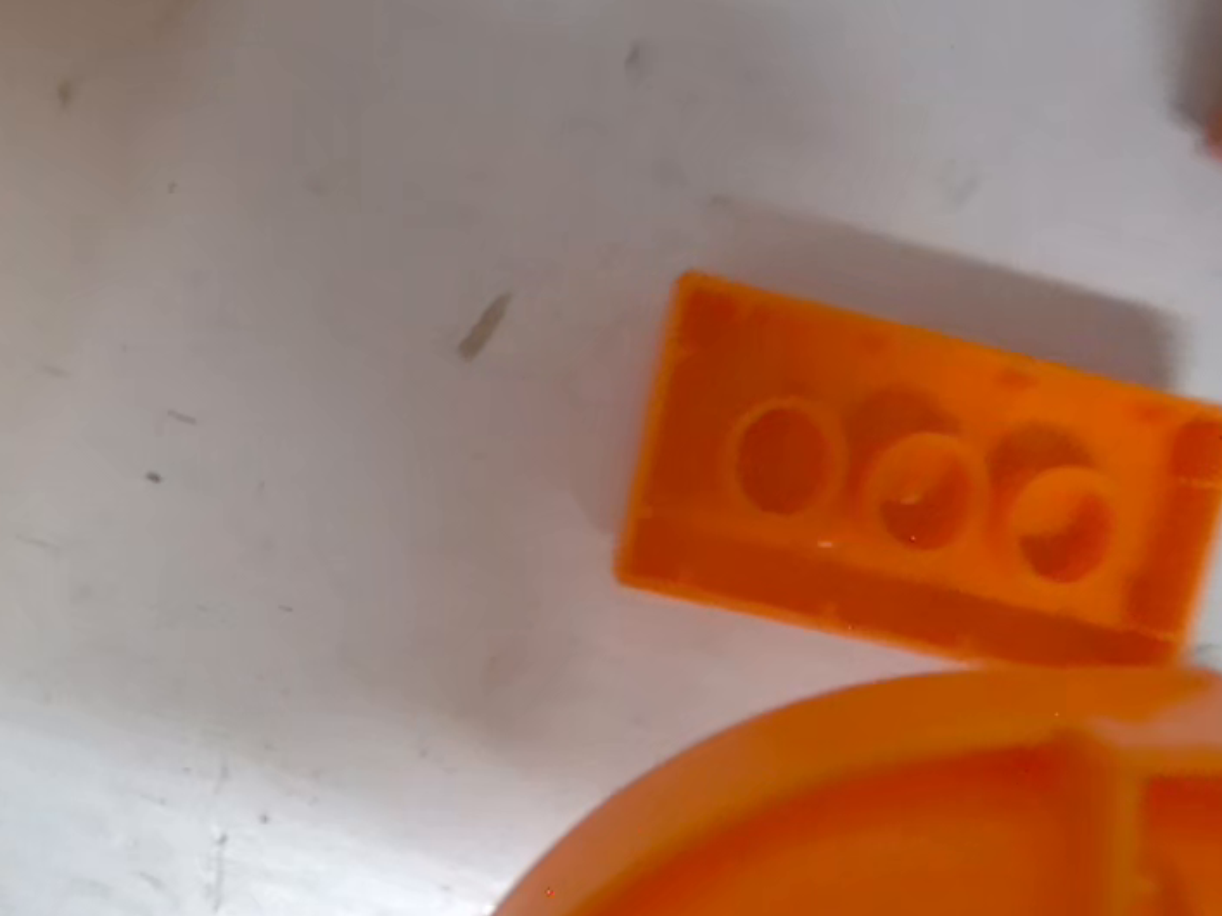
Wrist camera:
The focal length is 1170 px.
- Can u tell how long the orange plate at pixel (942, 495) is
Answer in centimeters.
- 6.4 centimeters
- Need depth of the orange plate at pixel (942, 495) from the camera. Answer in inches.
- 5.2 inches
